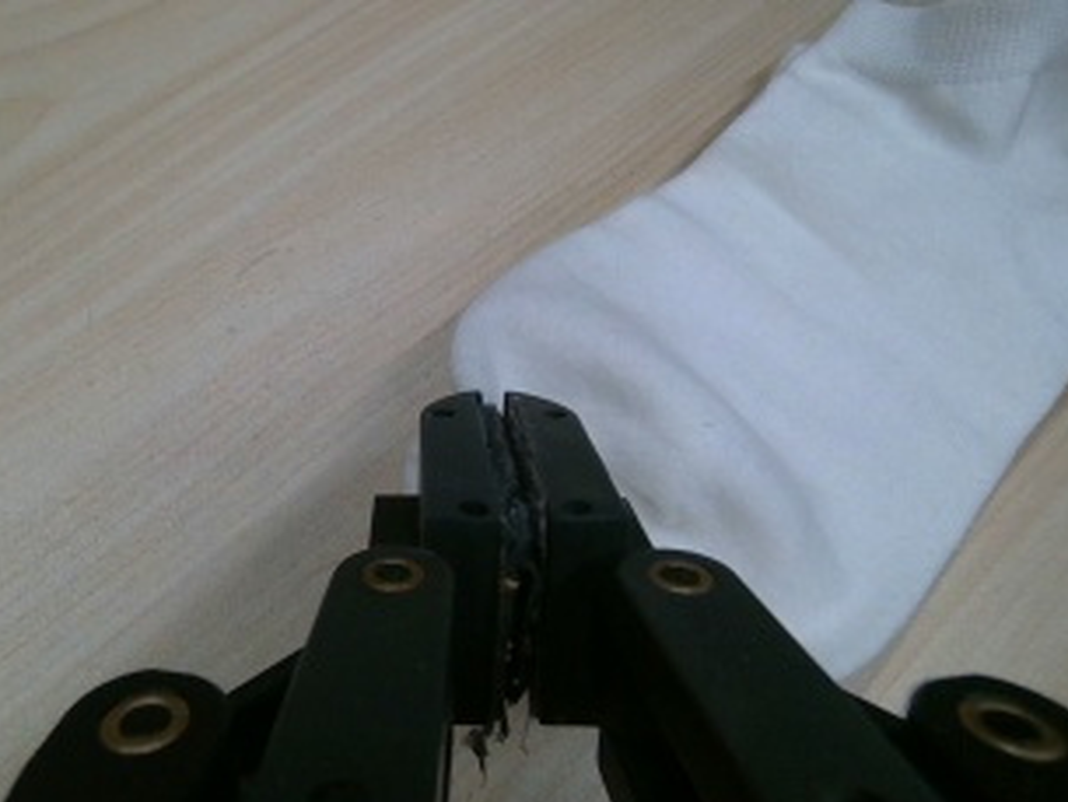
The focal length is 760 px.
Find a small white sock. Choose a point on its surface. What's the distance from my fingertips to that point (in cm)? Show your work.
Where the fingertips would meet: pixel (492, 471), depth ≈ 11.4 cm
Small white sock: pixel (810, 334), depth ≈ 13.9 cm
Ahead = object depth - fingertip depth = 13.9 - 11.4 = 2.5 cm
Right of the fingertips ≈ 6.1 cm
Down from the fingertips ≈ -2.3 cm
Total distance = √(ahead² + right² + down²) = √(2.5² + 6.1² + (-2.3)²) = 7.0 cm
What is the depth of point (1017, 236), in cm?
15.9
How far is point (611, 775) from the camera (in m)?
0.075
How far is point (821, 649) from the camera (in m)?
0.103
